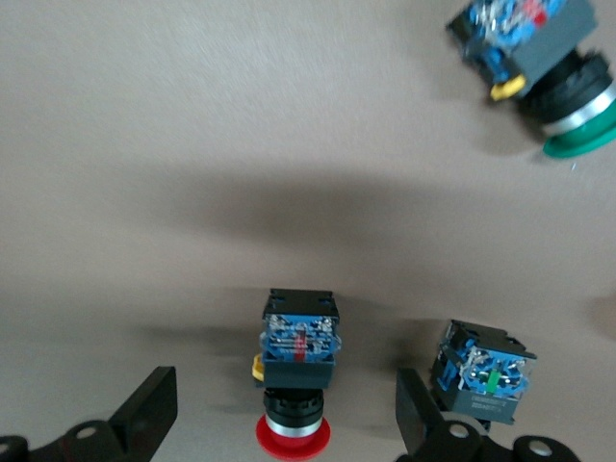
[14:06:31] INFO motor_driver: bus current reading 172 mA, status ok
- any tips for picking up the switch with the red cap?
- grip it by the sides of its boxy body rather than the wide cap, and don't squeeze too hard.
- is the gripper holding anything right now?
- it doesn't look like it's holding anything, though the right finger is right by one of the switch blocks.
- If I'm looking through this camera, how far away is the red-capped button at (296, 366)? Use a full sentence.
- Judging by eye, the red-capped button at (296, 366) is 6.9 inches from the camera.
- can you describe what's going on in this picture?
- a few push-button switch parts with clear-and-blue bodies are lying on a plain, pale surface. one has a red cap, one in the upper corner has a green cap, and another sits partly behind a gripper finger. two black gripper fingers poke in from the bottom edge.
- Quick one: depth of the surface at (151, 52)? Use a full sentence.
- The distance from the camera to the surface at (151, 52) comes out to 6.3 inches.
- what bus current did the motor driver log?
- 172 mA
